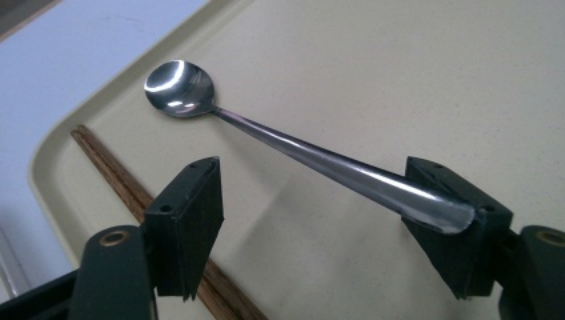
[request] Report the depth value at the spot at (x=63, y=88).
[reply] Approx. 221 millimetres.
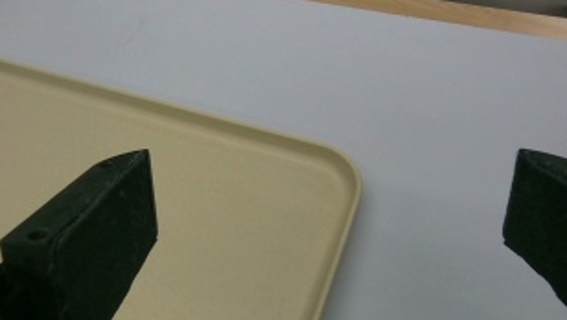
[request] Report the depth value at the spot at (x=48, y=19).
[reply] Approx. 405 millimetres.
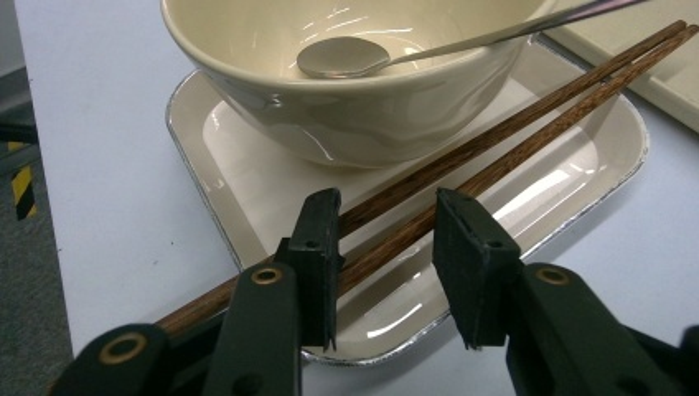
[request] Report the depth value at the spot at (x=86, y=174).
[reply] Approx. 165 millimetres.
